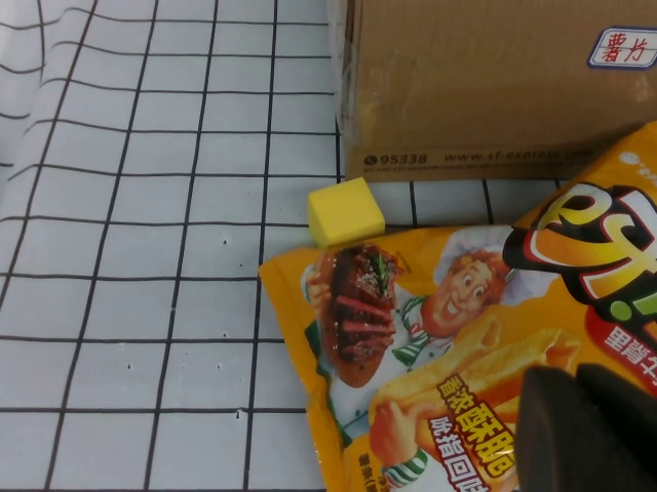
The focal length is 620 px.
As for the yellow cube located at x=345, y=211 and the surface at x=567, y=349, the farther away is the yellow cube located at x=345, y=211.
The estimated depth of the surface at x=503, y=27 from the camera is 30.8 centimetres.
